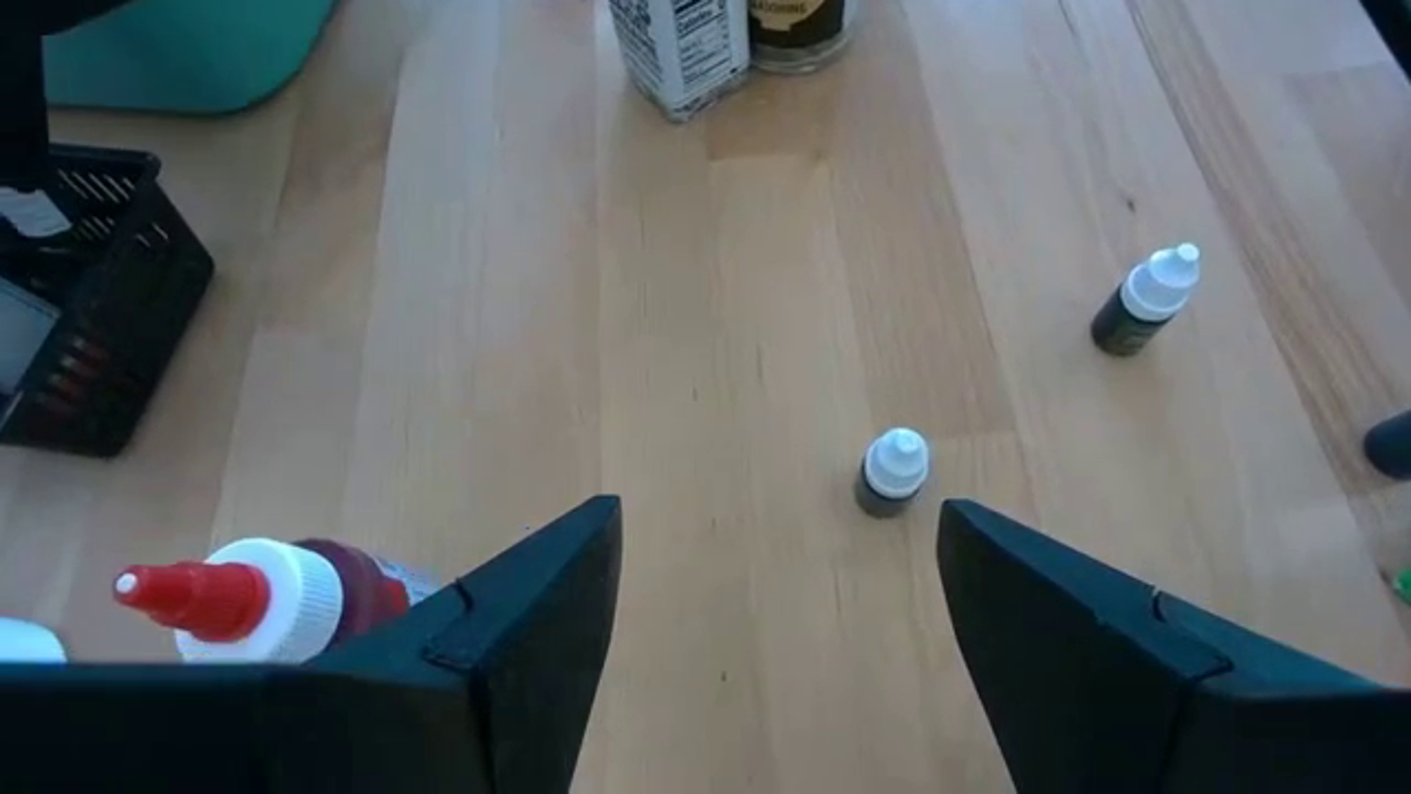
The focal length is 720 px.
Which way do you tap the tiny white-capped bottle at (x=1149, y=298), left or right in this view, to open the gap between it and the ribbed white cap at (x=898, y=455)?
right
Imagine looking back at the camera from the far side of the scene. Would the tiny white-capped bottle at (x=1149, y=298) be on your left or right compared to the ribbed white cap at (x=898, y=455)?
left
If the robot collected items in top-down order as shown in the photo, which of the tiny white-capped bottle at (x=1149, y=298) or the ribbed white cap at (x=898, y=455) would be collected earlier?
the tiny white-capped bottle
